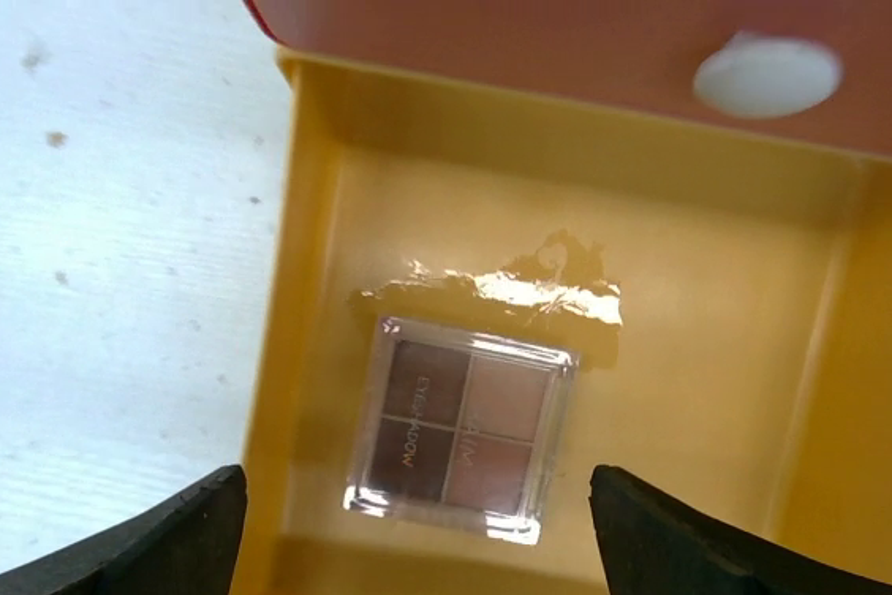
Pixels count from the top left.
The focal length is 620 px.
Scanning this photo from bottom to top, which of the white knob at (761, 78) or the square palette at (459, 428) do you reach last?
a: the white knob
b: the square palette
a: the white knob
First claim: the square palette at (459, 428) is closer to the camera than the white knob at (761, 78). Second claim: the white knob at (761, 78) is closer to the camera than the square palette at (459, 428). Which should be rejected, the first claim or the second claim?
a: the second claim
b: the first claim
b: the first claim
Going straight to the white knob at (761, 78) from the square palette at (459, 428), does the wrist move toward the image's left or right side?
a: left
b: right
b: right
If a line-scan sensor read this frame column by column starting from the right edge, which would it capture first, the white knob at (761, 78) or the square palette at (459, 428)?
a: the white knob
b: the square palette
a: the white knob
